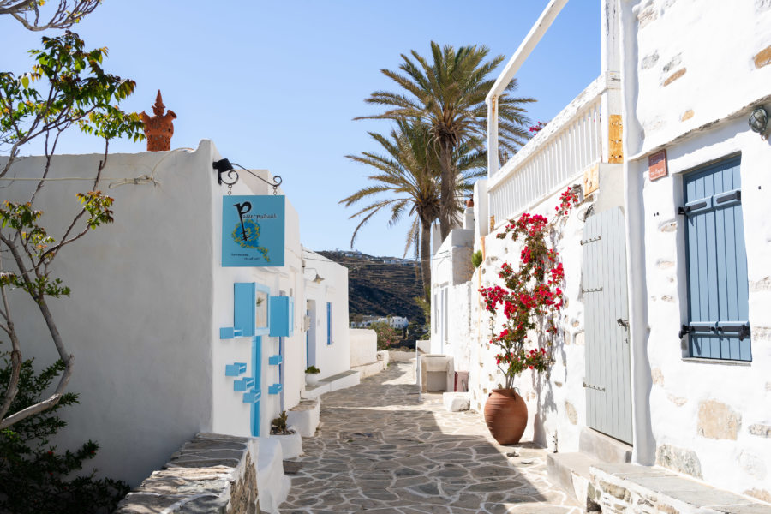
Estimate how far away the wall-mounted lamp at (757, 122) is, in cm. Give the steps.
Endpoints: (759, 106), (763, 139)
Physical span ≈ 19.9 cm
Span in the image = √((763 − 759)² + (139 − 106)²) = 33 px
Focal length ≈ 640 px
Depth = focal length × physical span / span in the image = 640 × 19.9 / 33 = 385.9 cm
